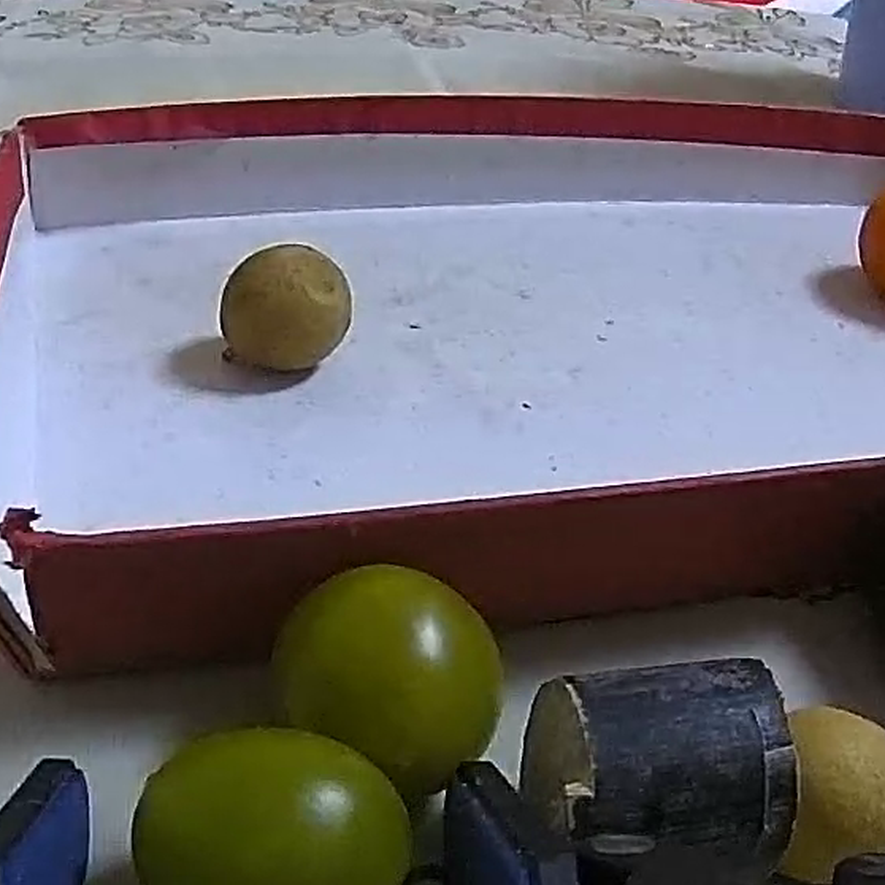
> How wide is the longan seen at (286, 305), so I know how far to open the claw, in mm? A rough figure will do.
About 30 millimetres.
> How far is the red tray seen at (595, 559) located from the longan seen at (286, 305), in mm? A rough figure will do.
99 millimetres
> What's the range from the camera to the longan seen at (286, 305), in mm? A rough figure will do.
258 millimetres, roughly.
